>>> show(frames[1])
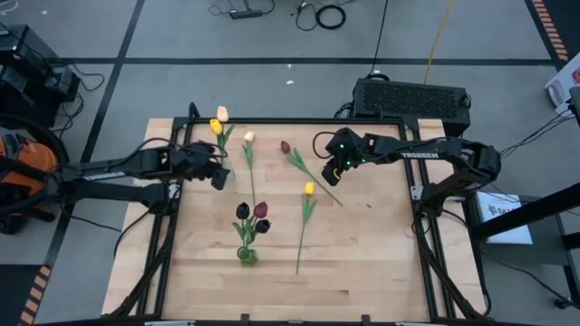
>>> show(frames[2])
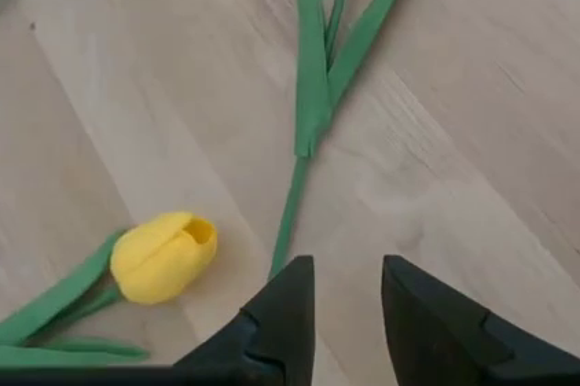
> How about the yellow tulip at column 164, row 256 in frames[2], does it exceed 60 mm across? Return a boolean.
false
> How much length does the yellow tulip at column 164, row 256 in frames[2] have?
Roughly 44 mm at its longest.
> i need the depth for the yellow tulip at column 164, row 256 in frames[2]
169 mm from the camera.
